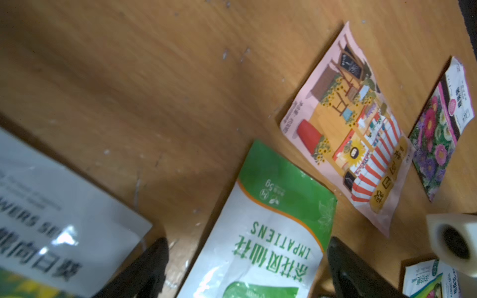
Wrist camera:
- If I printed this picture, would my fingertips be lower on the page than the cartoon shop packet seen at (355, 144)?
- Yes.
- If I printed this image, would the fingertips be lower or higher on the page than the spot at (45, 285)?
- In the image, the fingertips appear higher than the spot at (45, 285).
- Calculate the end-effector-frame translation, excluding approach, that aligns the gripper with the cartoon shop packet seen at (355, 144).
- Move 111 mm right and 18 mm up to align with the cartoon shop packet seen at (355, 144).
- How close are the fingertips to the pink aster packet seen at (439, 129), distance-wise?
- approx 326 mm
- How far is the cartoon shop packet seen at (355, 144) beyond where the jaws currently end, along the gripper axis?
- Around 89 mm forward.
